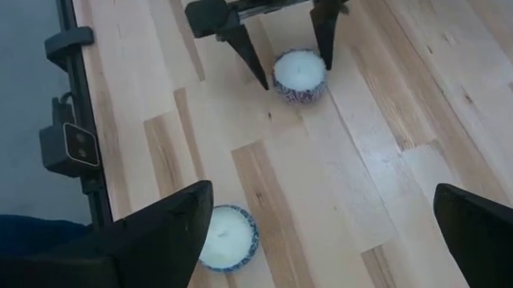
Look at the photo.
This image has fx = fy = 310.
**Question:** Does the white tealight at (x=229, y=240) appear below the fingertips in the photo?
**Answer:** Yes.

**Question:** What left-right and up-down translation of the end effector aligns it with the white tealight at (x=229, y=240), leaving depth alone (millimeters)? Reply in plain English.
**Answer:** Jog 73 mm left and 130 mm down.

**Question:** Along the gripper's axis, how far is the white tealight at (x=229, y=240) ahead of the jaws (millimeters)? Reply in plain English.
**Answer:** 139 mm along the approach axis.

